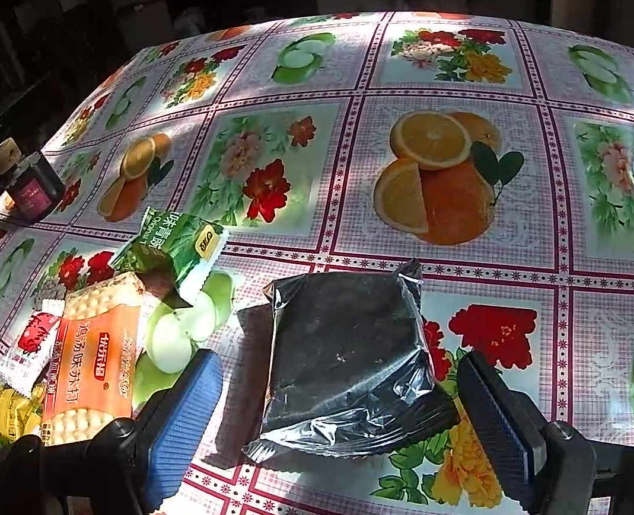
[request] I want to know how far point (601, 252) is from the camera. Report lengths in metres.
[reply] ~0.140 m
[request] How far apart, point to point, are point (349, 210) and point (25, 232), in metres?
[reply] ~0.346 m
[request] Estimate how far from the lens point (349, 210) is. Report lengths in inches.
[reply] ~7.8 in
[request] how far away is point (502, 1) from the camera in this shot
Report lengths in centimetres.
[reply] ~135.9 cm
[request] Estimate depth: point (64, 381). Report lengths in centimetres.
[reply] ~14.7 cm
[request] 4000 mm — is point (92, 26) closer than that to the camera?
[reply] yes
